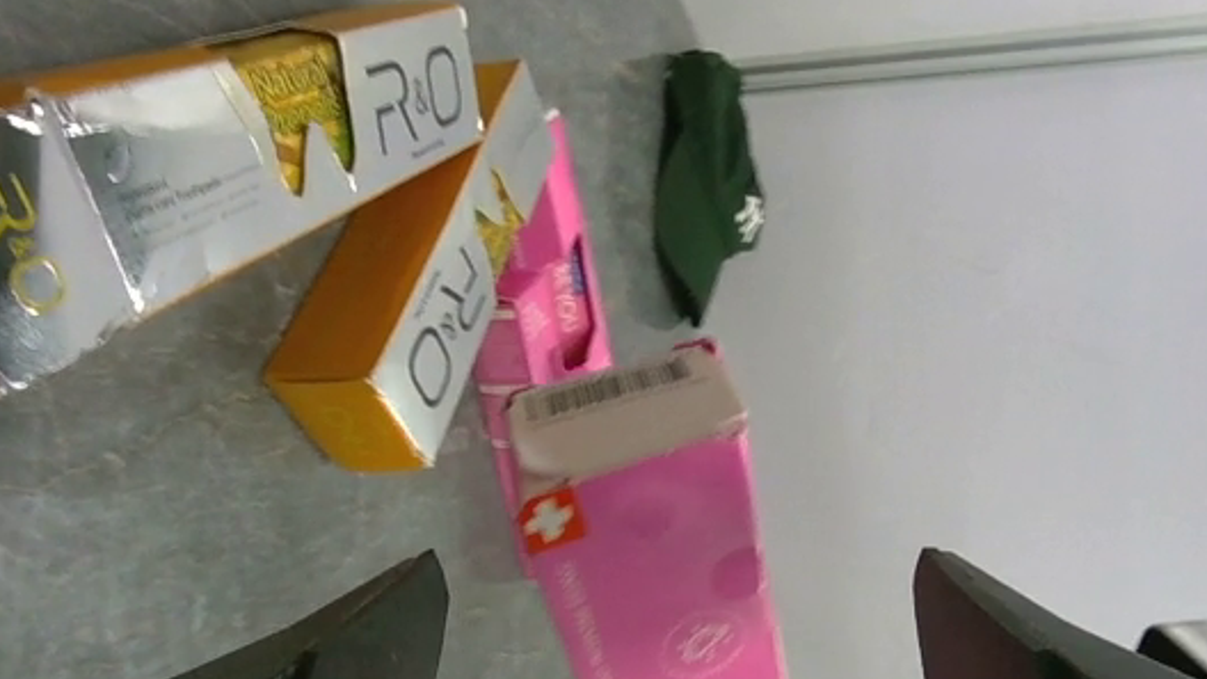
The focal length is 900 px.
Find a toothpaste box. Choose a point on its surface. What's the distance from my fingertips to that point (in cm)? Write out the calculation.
Where the fingertips would meet: pixel (677, 573), depth ≈ 14.9 cm
Toothpaste box: pixel (371, 360), depth ≈ 28.1 cm
Forward = object depth − fingertip depth = 28.1 − 14.9 = 13.2 cm
Right of the fingertips ≈ -9.8 cm
Down from the fingertips ≈ -5.0 cm
Straight-line distance = √(forward² + right² + down²) = √(13.2² + (-9.8)² + (-5.0)²) = 17.2 cm
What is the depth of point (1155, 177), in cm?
85.0
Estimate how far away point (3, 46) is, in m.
0.202
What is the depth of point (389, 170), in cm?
28.4
